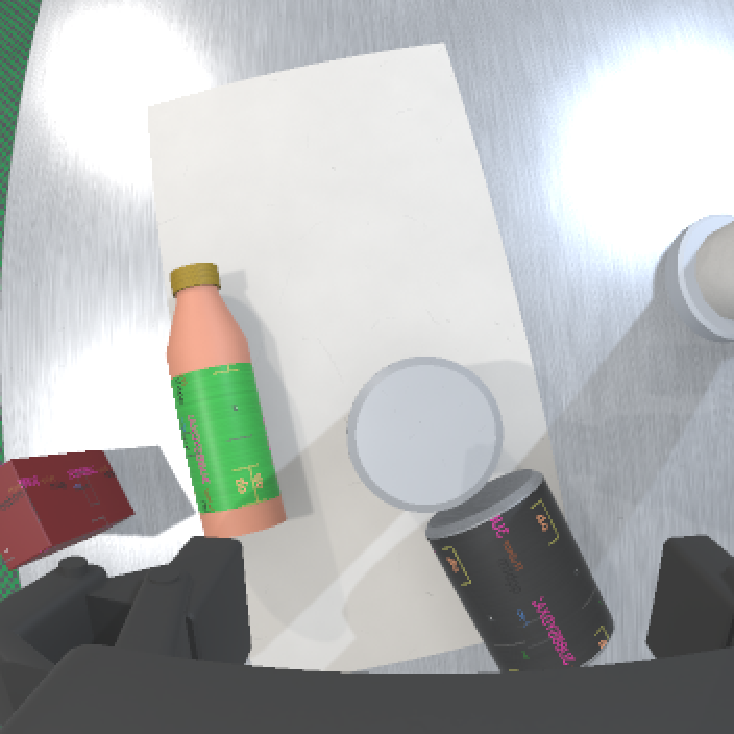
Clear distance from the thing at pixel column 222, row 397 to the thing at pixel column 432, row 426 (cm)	5
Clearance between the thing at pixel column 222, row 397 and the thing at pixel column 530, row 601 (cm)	8
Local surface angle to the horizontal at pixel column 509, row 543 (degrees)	1
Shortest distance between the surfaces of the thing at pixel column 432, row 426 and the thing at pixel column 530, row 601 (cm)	2
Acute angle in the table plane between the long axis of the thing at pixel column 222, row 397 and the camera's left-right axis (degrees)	77
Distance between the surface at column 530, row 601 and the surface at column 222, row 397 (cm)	20
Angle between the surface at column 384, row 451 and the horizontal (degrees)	0
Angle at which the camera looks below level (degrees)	85
